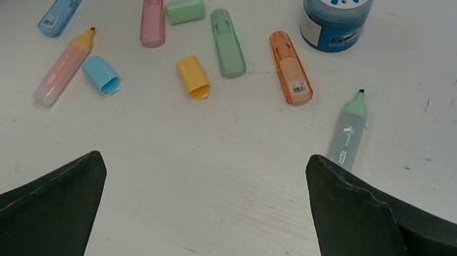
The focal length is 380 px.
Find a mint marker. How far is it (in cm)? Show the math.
Position in the image: (349, 132)
Edge pixels: (336, 124), (362, 132)
Span in the image = sqrt((362 - 336)^2 + (132 - 124)^2) = 27 px
Real span ≈ 2.4 cm
Depth = focal length * real span / span in the image = 380 * 2.4 / 27 = 33.8 cm
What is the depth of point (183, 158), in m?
0.371
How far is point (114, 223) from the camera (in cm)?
35.3
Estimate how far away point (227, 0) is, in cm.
43.8
